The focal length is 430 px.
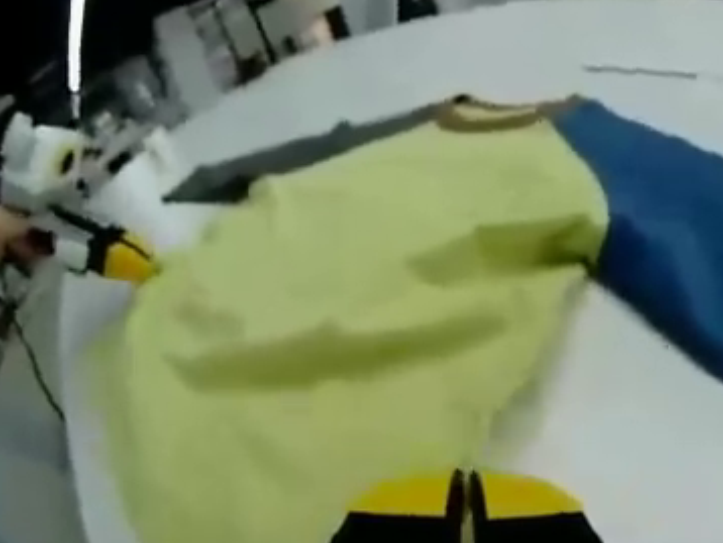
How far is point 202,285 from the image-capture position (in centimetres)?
29.6

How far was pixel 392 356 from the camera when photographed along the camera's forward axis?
0.568 feet

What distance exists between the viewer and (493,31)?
670mm

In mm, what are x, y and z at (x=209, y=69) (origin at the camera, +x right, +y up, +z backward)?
(-2454, 2970, -5705)

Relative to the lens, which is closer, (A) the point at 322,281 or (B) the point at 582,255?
(B) the point at 582,255

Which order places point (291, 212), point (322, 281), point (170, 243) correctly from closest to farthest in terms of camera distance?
point (322, 281) < point (291, 212) < point (170, 243)

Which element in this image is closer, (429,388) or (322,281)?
(429,388)

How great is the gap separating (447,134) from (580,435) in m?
0.280

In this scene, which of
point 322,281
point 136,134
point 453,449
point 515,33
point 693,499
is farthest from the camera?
point 136,134

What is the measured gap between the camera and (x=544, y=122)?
0.289 m

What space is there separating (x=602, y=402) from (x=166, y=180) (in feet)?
2.658

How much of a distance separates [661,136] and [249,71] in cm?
680.2

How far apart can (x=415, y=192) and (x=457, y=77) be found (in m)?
0.293

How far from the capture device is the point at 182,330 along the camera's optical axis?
26.4 centimetres

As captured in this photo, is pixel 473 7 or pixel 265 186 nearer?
pixel 265 186

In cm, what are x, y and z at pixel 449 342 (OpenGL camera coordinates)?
(3.4, -2.8, -16.6)

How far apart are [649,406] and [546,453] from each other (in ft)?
0.127

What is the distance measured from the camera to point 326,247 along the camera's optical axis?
26.3 centimetres

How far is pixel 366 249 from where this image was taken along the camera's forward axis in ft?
0.783

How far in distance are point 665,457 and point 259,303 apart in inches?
8.26

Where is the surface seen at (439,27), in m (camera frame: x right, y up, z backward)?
(0.156, 0.593, -0.907)

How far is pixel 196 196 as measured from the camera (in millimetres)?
533

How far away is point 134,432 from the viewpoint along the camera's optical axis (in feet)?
0.709
